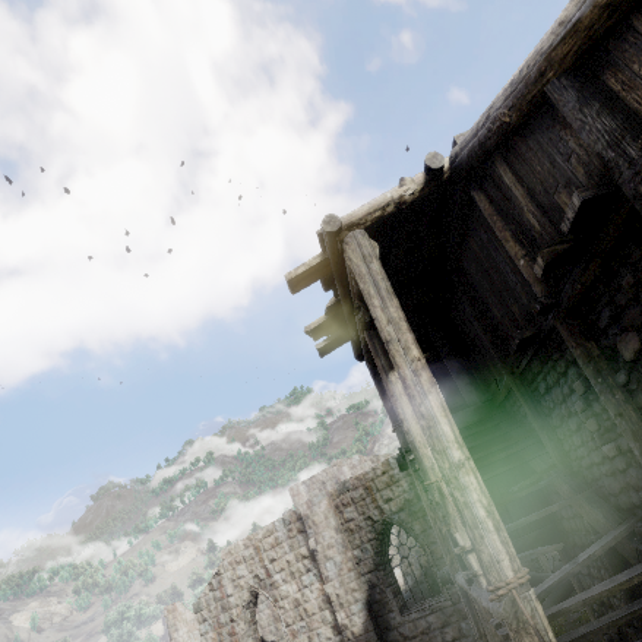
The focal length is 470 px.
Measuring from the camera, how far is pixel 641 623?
6073mm

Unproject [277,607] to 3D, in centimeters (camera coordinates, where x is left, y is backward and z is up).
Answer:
(165, -1742, -1116)

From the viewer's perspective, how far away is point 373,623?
588 inches

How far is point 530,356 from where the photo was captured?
7069 mm

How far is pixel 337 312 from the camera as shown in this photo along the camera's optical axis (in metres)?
9.49

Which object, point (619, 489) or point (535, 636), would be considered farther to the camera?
point (619, 489)

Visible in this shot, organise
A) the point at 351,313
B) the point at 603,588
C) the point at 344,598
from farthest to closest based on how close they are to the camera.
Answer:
the point at 344,598, the point at 351,313, the point at 603,588

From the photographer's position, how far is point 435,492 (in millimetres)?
7223

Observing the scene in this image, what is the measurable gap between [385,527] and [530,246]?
1294cm

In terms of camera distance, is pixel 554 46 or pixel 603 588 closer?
pixel 554 46

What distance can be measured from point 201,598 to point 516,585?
19.0 m

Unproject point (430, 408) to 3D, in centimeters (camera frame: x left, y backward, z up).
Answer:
(-137, -557, -109)

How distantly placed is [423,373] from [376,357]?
279 centimetres

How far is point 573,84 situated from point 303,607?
60.1ft

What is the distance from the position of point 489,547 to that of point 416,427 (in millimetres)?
3120

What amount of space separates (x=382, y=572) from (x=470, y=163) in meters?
14.2

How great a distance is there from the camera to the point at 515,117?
5252mm

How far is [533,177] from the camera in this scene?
5.54m

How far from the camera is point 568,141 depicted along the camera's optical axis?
4.65 m

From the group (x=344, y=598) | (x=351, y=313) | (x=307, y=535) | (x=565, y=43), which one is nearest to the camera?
(x=565, y=43)

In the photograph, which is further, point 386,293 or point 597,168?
point 386,293

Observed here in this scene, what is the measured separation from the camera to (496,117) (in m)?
5.57

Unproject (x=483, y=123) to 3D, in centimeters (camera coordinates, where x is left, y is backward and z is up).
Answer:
(-206, -594, 245)
